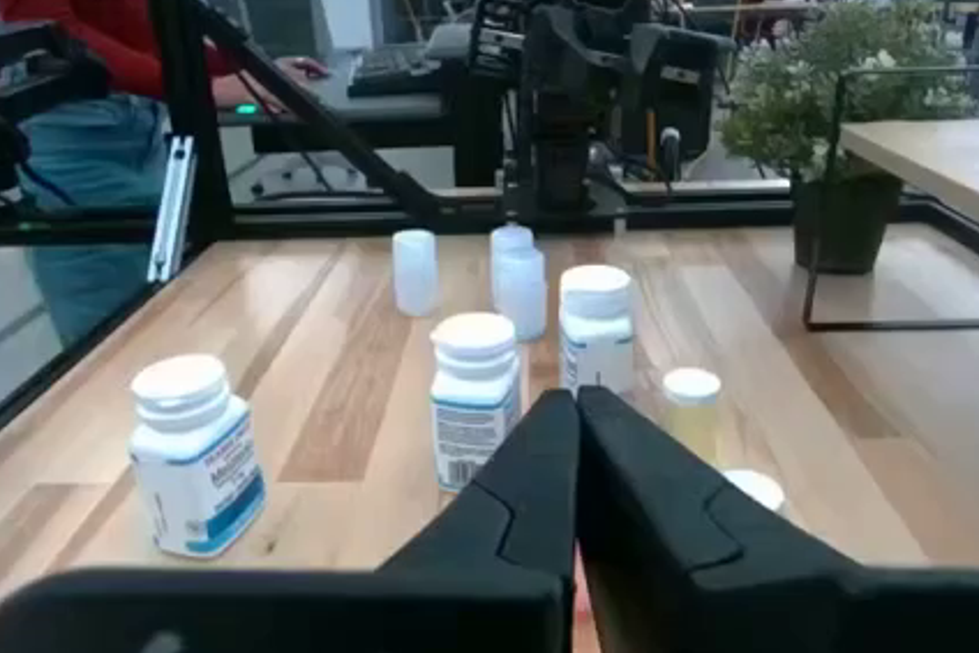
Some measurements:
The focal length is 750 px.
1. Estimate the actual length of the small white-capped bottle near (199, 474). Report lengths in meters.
About 0.092 m.
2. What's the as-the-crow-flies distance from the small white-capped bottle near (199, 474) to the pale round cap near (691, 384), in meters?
About 0.230 m, straight-line.
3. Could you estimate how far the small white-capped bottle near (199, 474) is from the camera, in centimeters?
Roughly 33.3 cm from the viewpoint.
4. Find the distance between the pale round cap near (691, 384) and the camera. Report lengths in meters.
Estimated at 0.358 m.
